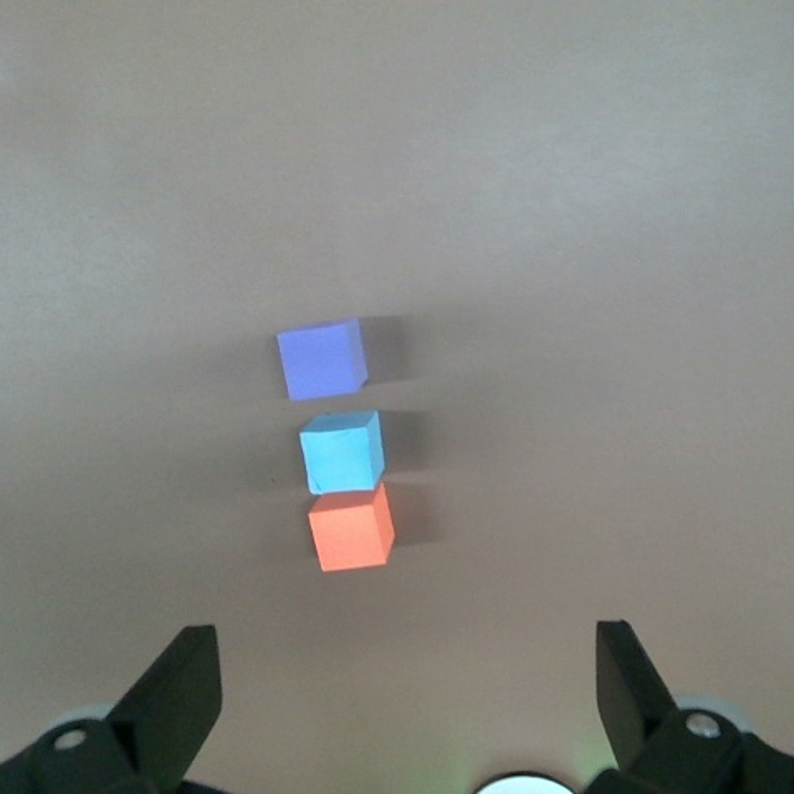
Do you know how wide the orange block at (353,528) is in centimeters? 7.4 cm
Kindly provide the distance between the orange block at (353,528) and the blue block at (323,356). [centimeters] 16.5 cm
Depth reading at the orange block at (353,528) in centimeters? 59.7 cm
